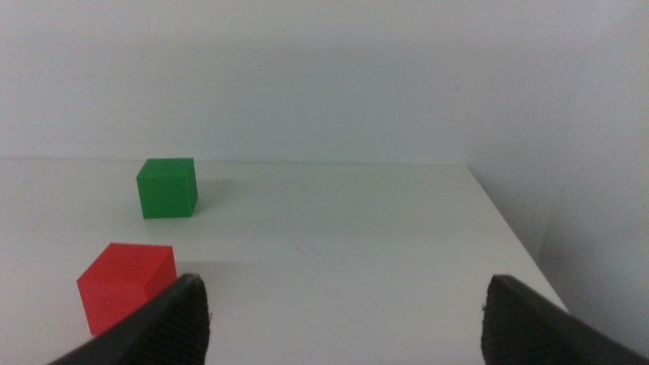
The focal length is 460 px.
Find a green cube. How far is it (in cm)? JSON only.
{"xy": [167, 188], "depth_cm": 49.5}
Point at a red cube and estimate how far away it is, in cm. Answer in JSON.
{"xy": [127, 287], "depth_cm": 33.1}
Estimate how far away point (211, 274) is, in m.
0.420
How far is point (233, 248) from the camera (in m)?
0.458
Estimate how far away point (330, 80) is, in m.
0.604
